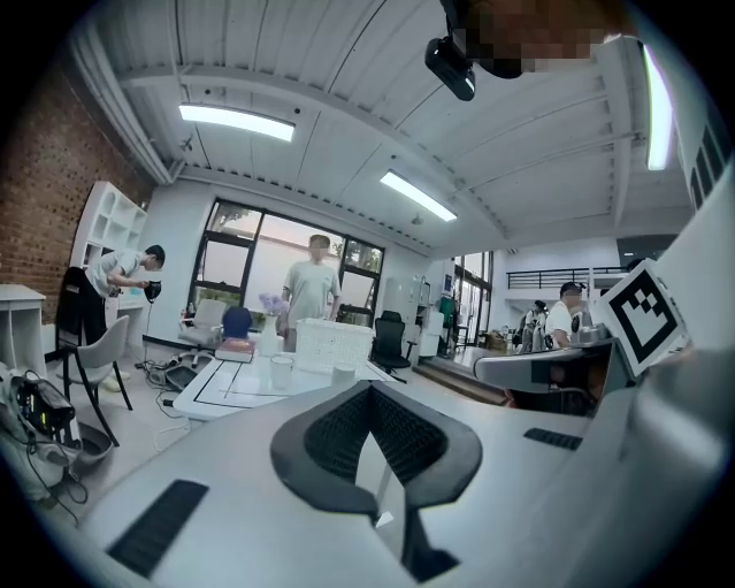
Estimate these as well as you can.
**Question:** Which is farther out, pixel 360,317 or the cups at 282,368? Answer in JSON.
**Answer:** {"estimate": "pixel 360,317"}

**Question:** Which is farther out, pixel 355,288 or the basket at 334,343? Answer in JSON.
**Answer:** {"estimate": "pixel 355,288"}

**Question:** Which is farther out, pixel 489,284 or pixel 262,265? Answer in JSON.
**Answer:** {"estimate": "pixel 489,284"}

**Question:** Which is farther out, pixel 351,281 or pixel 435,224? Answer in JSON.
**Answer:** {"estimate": "pixel 351,281"}

